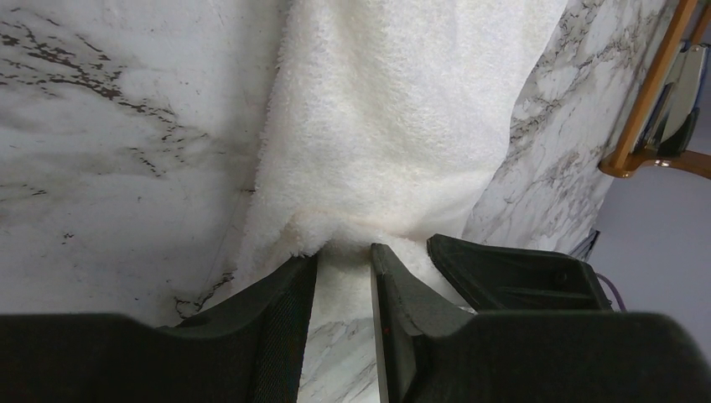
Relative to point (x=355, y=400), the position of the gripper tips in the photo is higher.
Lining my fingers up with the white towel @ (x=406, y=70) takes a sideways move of 0.025 m right.
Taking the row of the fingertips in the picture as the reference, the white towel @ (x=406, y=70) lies above it.
